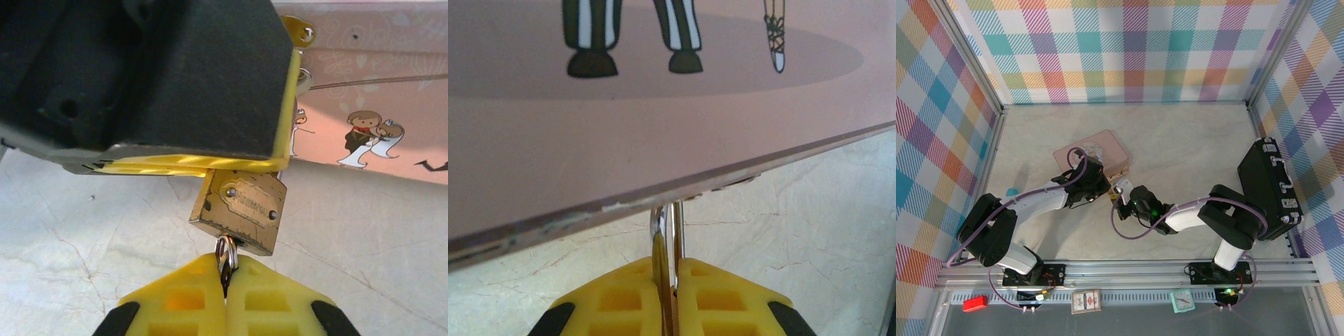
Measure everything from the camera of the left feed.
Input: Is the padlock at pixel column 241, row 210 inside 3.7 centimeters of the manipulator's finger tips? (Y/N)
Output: Y
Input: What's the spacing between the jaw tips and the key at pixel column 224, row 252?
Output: About 0.010 meters straight-line.
